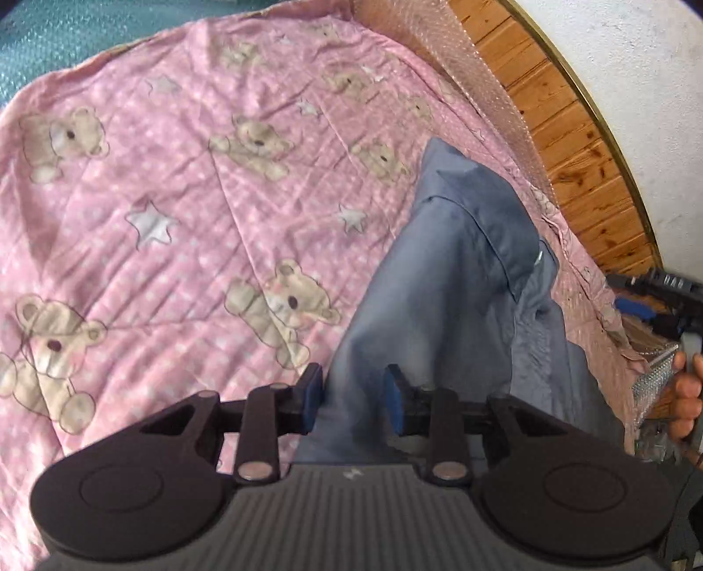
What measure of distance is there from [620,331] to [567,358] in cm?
52.7

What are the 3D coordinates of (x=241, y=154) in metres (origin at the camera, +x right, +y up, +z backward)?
(-0.078, 0.095, -0.188)

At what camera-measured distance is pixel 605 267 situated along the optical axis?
0.66 m

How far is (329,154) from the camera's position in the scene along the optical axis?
0.786 feet

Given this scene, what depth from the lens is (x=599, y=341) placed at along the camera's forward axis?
54.4cm

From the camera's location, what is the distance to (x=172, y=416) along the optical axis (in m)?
0.07

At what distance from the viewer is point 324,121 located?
0.833ft

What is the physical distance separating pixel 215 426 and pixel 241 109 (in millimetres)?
221

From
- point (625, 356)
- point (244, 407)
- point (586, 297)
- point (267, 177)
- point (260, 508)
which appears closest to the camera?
point (260, 508)

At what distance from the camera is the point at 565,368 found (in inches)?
13.67

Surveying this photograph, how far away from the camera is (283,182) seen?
20.1cm

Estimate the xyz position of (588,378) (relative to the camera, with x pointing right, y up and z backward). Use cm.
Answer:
(36.4, -12.5, -41.1)

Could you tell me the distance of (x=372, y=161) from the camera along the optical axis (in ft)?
0.89

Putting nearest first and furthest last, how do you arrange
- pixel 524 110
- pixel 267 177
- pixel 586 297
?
pixel 267 177
pixel 524 110
pixel 586 297

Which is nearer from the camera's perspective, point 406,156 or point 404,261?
point 404,261

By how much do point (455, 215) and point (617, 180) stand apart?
1.883ft

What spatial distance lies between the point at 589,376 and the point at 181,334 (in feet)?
1.81

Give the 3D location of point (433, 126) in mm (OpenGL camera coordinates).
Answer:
(101, 238, -392)

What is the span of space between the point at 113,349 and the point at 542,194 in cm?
68.1

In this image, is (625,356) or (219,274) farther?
(625,356)

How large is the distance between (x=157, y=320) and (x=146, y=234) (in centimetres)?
4.6

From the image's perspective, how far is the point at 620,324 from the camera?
0.66 m

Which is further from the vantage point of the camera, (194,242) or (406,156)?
(406,156)
